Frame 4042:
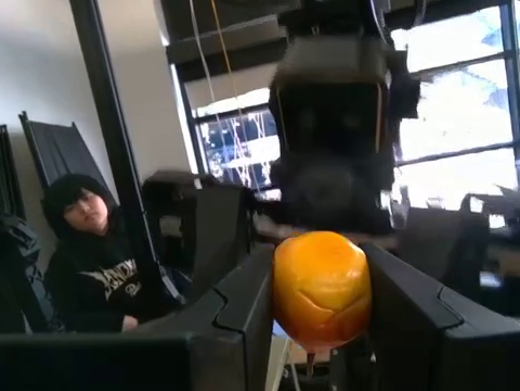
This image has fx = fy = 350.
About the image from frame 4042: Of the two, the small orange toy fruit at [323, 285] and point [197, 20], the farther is point [197, 20].
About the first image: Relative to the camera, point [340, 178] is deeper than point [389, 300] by 79mm.
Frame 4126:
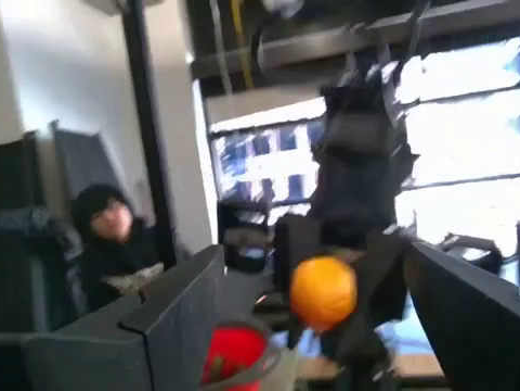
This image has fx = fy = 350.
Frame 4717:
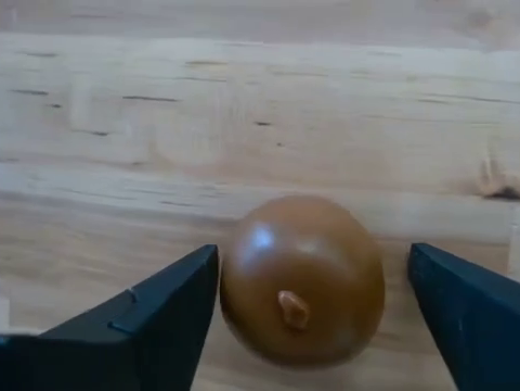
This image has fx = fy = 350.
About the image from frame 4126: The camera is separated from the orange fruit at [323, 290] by 151mm.
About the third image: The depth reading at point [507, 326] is 62mm.
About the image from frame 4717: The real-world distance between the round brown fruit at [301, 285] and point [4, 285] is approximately 117mm.
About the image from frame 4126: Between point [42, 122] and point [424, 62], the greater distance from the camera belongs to point [424, 62].
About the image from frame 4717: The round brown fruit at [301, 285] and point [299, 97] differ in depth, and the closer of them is the round brown fruit at [301, 285].
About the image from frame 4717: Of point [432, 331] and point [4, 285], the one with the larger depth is point [4, 285].
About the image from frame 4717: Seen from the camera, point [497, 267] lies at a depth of 97mm.
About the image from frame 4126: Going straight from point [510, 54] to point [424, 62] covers 752mm.
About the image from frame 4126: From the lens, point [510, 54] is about 2987mm away.
